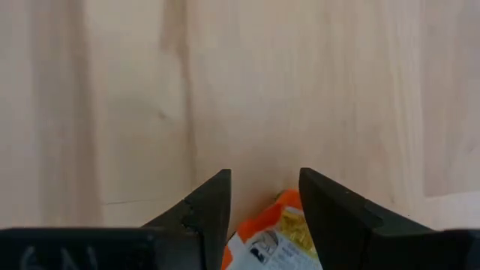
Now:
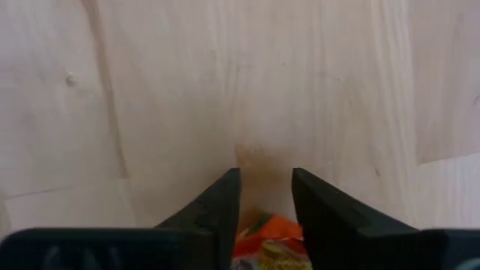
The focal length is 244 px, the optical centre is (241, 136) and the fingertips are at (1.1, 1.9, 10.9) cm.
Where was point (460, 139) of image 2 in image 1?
[460, 180]
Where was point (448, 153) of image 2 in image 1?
[450, 190]
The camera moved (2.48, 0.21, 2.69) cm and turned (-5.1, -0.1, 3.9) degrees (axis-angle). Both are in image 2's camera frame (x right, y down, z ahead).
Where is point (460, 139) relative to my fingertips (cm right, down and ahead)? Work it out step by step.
In image 1: (460, 180)
Lens distortion: small
With the camera's turn undone = (460, 180) rotated by (5.1, 0.1, -3.9) degrees = (460, 143)
Shift in y = 143 − 139 = 4 px, too small to triangulate
Depth ≈ 12.2 cm
Right of the camera ≈ 11.2 cm
Down from the camera ≈ 0.2 cm
Offset = (right, down, depth) − fingertips = (11.2, 0.2, 12.2) − (1.1, 1.9, 10.9) = (10.1, -1.7, 1.3) cm
Between the fingers? no
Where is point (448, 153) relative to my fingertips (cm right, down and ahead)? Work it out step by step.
In image 1: (450, 190)
Lens distortion: small
With the camera's turn undone = (450, 190) rotated by (5.1, 0.1, -3.9) degrees = (450, 154)
Shift in x = 450 − 448 = 2 px, too small to triangulate
Depth ≈ 12.2 cm
Right of the camera ≈ 10.5 cm
Down from the camera ≈ 0.9 cm
Offset = (right, down, depth) − fingertips = (10.5, 0.9, 12.2) − (1.1, 1.9, 10.9) = (9.4, -1.0, 1.3) cm
Between the fingers? no
